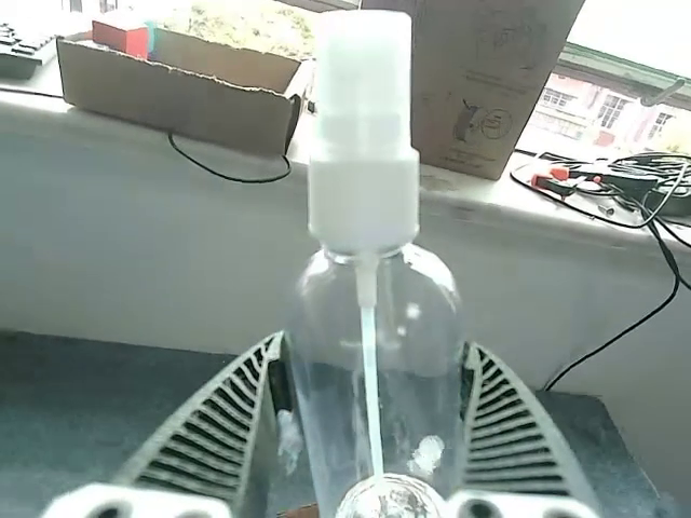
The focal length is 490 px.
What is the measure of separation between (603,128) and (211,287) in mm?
837

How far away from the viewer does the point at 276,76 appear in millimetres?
478

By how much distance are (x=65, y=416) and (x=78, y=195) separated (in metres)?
0.21

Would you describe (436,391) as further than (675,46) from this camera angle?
No

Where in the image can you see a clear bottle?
(373, 357)

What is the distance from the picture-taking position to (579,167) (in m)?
0.55

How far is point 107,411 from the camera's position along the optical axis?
0.48 metres

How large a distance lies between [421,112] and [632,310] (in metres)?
0.35

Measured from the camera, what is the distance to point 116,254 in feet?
1.64

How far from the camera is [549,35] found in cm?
42.8

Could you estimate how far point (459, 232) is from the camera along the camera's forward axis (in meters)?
0.51

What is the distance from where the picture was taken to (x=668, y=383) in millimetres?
661

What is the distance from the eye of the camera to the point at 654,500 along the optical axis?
539 millimetres

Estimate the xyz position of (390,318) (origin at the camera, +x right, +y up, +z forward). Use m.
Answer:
(0.007, -0.013, 0.108)

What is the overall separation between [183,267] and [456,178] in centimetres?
29.7

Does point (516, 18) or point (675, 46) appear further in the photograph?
point (675, 46)

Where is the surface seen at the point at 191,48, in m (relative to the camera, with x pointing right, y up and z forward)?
(-0.157, 0.200, 0.461)

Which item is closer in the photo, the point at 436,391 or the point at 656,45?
the point at 436,391
